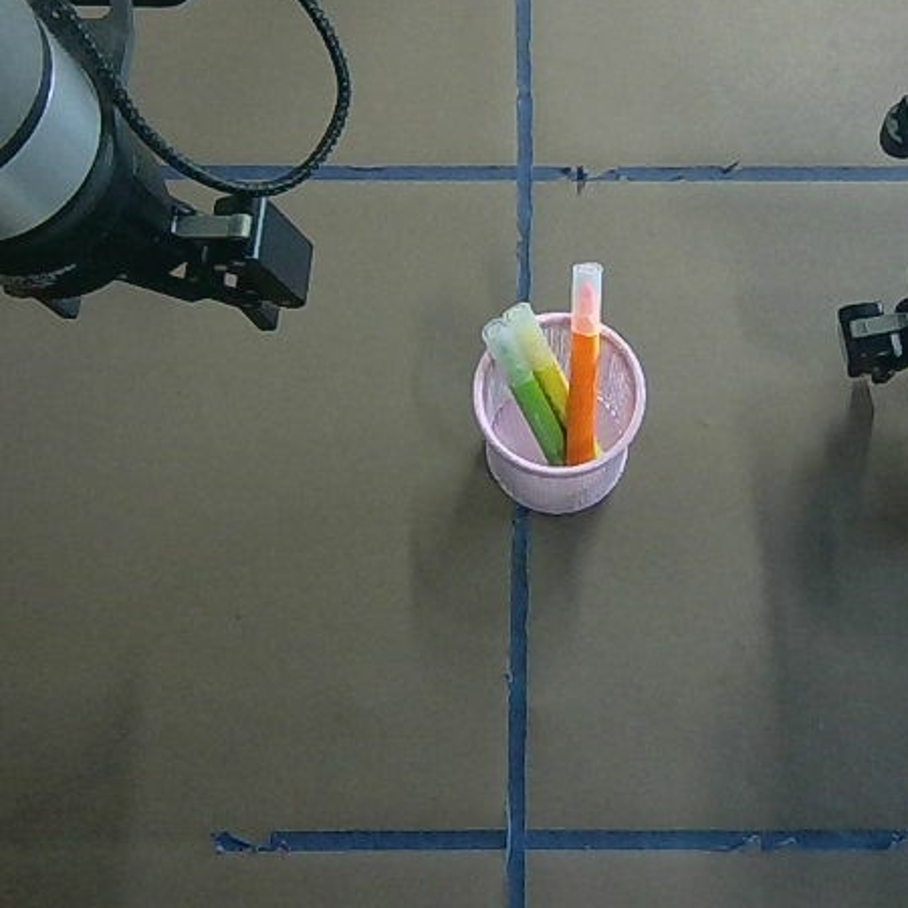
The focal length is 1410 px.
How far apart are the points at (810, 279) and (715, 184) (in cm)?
8.7
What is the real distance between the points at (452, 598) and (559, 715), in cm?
8.8
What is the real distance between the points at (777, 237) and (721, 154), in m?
0.07
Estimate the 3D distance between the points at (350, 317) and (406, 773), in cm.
27.0
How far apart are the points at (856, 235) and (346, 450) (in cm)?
34.4
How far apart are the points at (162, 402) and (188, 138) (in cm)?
17.6
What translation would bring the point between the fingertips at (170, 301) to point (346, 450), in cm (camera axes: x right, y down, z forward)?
4.9, 8.2, 19.8
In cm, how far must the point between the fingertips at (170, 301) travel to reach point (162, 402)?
22.5
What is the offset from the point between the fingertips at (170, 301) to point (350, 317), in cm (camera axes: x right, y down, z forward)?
4.8, 0.3, 22.5
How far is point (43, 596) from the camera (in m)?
0.80
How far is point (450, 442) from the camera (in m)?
0.83
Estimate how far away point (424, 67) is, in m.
0.93
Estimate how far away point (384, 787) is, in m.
0.77
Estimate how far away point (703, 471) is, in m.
0.83
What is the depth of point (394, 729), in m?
0.78
